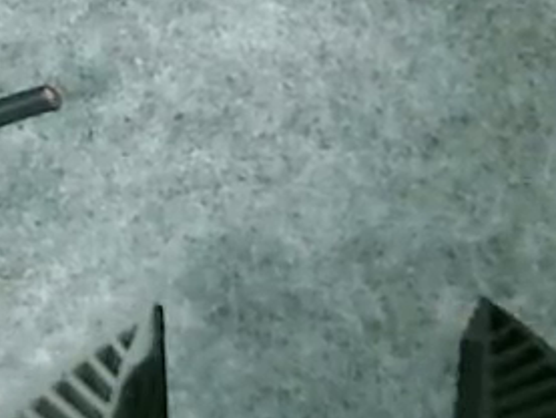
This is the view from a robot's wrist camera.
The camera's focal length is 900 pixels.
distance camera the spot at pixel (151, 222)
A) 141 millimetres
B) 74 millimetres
A) 141 millimetres

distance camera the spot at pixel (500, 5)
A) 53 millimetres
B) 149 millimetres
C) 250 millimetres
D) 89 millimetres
B) 149 millimetres

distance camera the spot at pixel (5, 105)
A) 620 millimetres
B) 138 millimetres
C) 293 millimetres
B) 138 millimetres

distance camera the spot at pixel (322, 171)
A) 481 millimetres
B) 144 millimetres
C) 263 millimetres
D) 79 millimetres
B) 144 millimetres

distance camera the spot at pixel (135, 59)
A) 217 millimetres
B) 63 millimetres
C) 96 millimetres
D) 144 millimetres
D) 144 millimetres

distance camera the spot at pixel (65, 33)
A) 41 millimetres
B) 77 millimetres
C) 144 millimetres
C) 144 millimetres

